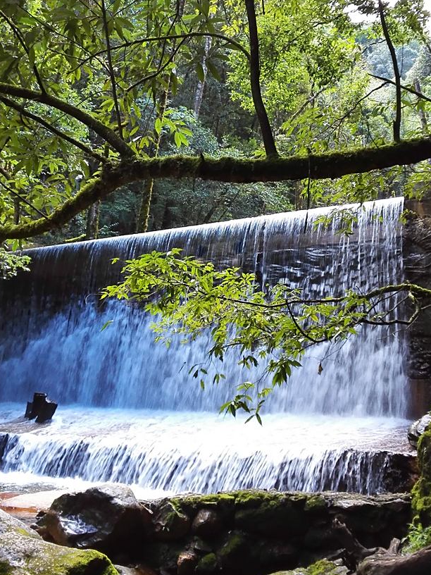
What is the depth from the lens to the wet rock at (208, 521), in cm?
586.7
